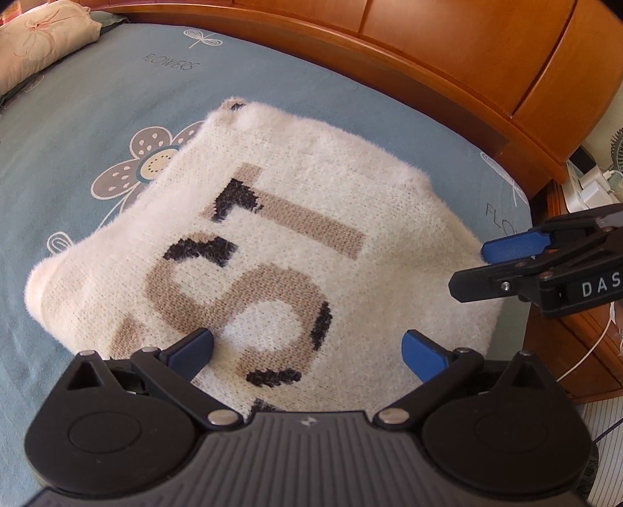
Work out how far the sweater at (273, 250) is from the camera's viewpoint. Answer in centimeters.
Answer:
The depth is 16.5 cm.
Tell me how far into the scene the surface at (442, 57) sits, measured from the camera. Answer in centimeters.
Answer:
Somewhere near 30.9 cm.
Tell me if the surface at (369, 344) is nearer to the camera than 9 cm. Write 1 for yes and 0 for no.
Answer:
0
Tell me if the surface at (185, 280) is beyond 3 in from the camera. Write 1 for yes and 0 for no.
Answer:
1
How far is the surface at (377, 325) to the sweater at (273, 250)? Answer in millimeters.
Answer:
About 73 mm.
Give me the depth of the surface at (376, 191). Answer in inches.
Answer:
Around 7.3 in.
